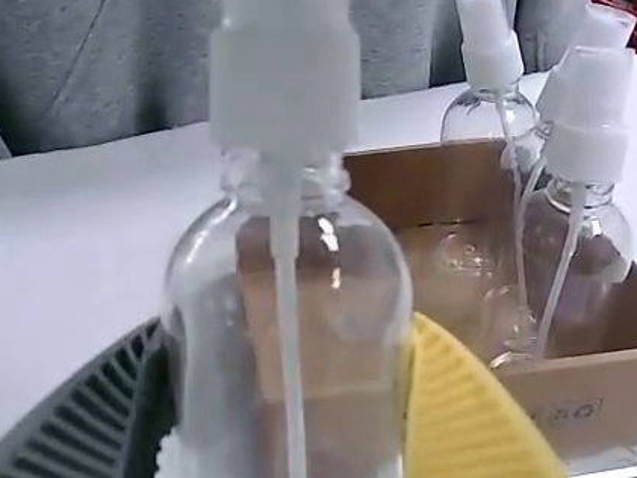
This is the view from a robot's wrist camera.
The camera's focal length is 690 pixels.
Next, the distance between the grey cloth at (77, 9) and point (257, 38). Answer: about 27.8 cm
Between the grey cloth at (77, 9) and point (483, 76), which is nearer the lens? Answer: point (483, 76)
How far do you reckon point (248, 279) is from point (609, 366)? Answer: about 17.0 cm
What's the depth of point (477, 15) in this frame? Answer: about 23.1 cm
Estimate the real-world distance between point (77, 85) and point (477, 15). Answer: about 21.1 cm
Tell me the distance from the viewpoint to point (77, 85). Answer: about 34.4 cm
In three-dimensional space, how far apart are point (26, 472) and point (483, 76)? Answer: about 20.5 cm
